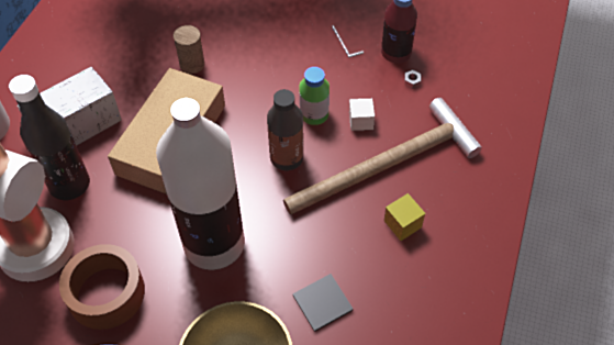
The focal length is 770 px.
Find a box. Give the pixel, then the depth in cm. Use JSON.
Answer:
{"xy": [155, 121], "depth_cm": 118.4}

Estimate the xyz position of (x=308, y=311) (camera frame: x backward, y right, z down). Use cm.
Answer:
(-106.3, 0.2, 18.8)

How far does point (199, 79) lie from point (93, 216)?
0.26 meters

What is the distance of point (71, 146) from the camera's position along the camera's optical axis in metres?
1.10

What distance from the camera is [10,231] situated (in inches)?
40.17

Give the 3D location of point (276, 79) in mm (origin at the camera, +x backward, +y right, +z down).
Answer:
(-1294, -51, -155)

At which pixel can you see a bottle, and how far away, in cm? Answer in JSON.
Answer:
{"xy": [314, 97], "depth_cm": 118.5}

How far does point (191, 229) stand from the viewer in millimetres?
1012

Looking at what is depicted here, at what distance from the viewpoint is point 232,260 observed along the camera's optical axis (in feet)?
3.63

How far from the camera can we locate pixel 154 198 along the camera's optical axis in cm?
117.0

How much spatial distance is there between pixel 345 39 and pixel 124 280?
21.83 inches

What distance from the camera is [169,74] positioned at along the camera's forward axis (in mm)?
1235

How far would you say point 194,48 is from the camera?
4.124ft

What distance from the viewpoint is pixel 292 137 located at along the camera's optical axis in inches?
44.34
